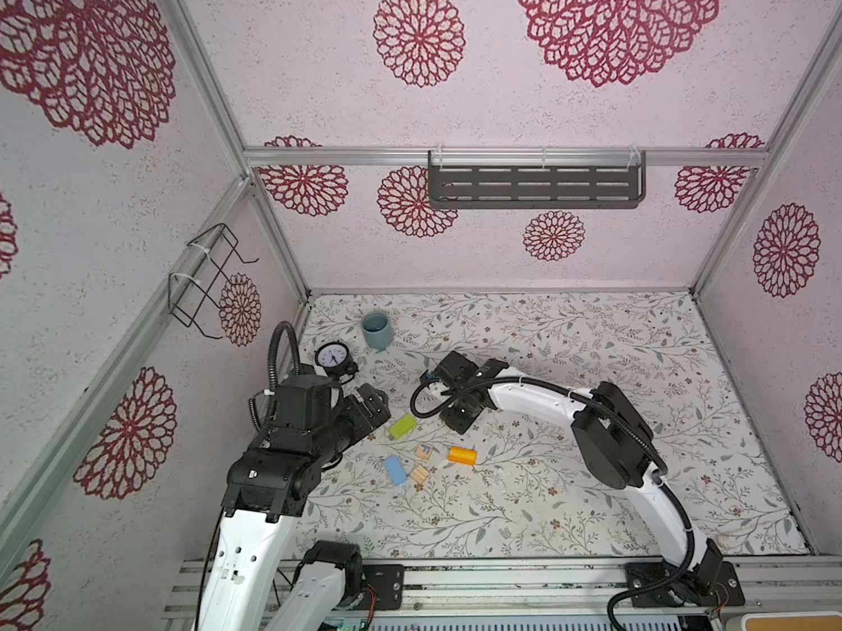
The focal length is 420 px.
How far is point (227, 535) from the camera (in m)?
0.429
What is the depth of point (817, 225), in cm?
84.8
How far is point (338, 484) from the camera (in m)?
0.877
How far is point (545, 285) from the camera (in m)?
1.278
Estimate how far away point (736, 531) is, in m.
0.821
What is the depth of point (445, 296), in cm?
123.6
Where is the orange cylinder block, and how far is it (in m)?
(468, 457), 0.904 m
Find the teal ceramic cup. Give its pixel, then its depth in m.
(378, 330), 1.056 m
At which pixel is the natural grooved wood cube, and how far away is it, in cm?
(419, 473), 87.9 cm
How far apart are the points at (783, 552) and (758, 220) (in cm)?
74.2
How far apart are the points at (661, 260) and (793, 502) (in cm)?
67.6
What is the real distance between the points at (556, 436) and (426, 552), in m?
0.364
